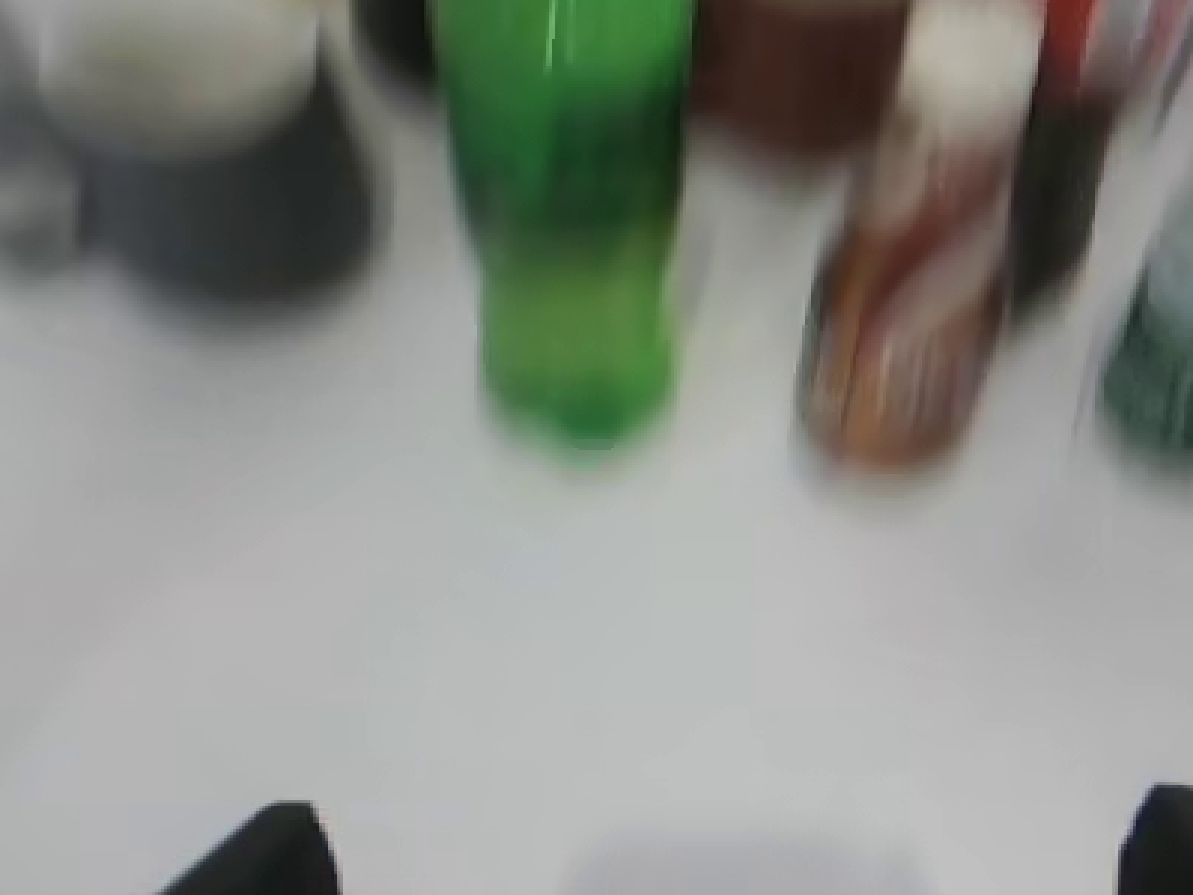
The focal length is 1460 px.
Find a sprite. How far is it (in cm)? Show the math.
Location: (565, 168)
Endpoints: (460, 195), (678, 195)
Size in the image = 678 - 460 = 218 px
Real size ≈ 5.6 cm
Depth = focal length × real size / size in the image = 1460 × 5.6 / 218 = 37.5 cm
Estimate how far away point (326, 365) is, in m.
0.463
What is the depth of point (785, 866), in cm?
38.2
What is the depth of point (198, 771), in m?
0.388
